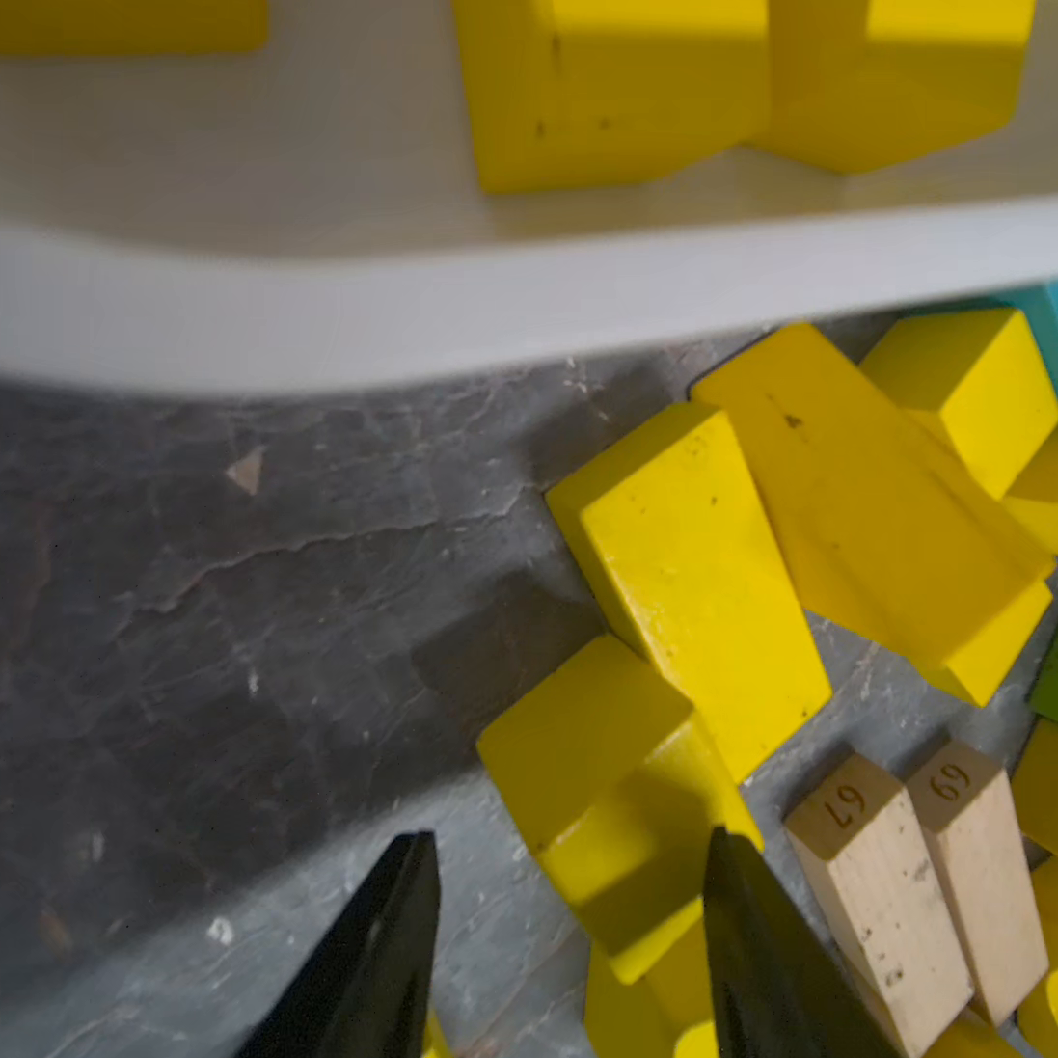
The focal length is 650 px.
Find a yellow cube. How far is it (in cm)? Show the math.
Position in the image: (604, 763)
Edges: (539, 863), (712, 741)
Apparent size = sqrt((712 - 539)^2 + (863 - 741)^2) = 212 px
Physical size ≈ 2.9 cm
Distance from the camera = focal length * physical size / apparent size = 650 * 2.9 / 212 = 8.9 cm
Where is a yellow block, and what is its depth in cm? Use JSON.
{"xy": [26, 0], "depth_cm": 6.0}
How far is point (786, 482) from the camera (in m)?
0.111
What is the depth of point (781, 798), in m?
0.144
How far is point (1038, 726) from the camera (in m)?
0.180
